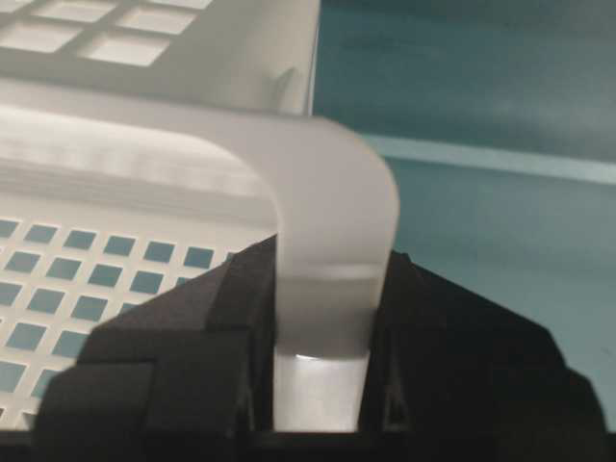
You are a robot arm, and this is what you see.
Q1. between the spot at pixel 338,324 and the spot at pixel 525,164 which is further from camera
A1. the spot at pixel 525,164

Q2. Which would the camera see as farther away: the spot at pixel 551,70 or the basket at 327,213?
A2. the spot at pixel 551,70

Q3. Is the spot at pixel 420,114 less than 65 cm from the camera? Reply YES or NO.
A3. YES

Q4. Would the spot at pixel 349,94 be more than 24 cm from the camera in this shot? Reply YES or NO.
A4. YES

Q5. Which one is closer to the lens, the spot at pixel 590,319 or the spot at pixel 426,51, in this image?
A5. the spot at pixel 426,51

